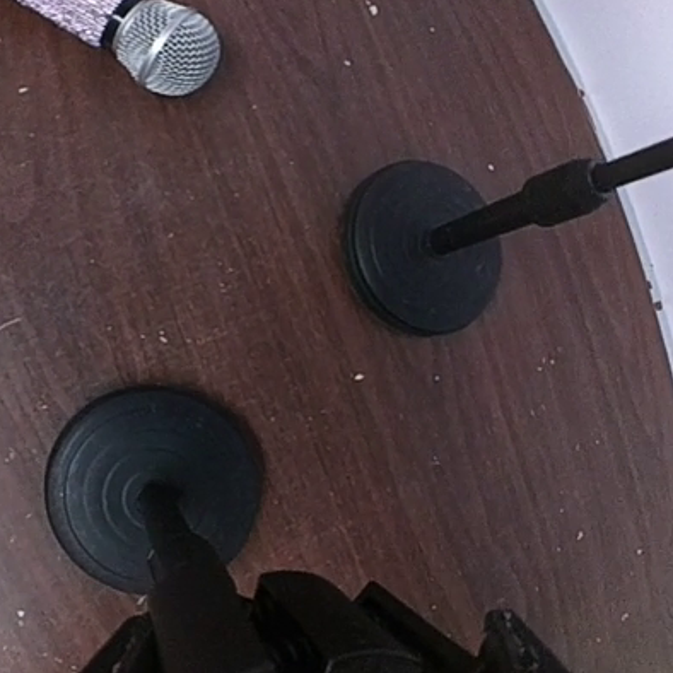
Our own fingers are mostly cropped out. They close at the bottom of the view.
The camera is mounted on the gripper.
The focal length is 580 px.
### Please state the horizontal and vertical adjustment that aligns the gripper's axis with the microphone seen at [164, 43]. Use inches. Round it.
3in left, 5in up

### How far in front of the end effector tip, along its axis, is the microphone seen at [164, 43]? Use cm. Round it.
23cm

